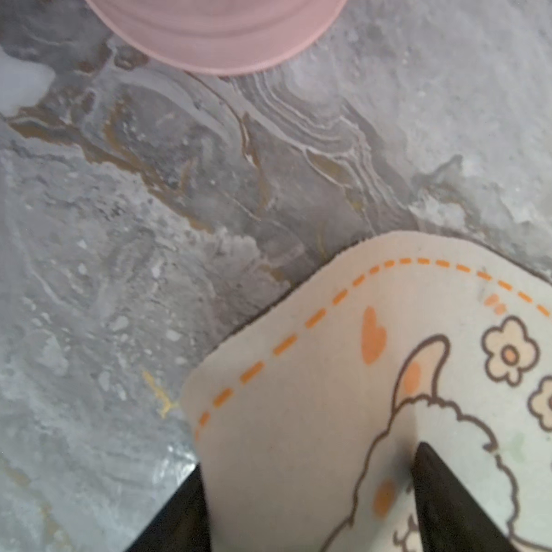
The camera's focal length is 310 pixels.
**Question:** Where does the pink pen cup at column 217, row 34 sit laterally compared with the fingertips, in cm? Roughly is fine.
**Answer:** From here, 3 cm to the left.

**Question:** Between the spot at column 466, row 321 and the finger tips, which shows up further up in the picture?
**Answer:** In the picture, the spot at column 466, row 321 appears further up.

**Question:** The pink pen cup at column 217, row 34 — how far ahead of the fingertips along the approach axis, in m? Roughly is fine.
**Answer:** Still 0.04 m.

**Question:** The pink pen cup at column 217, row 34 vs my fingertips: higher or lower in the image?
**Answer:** In the image, the pink pen cup at column 217, row 34 appears higher than the fingertips.

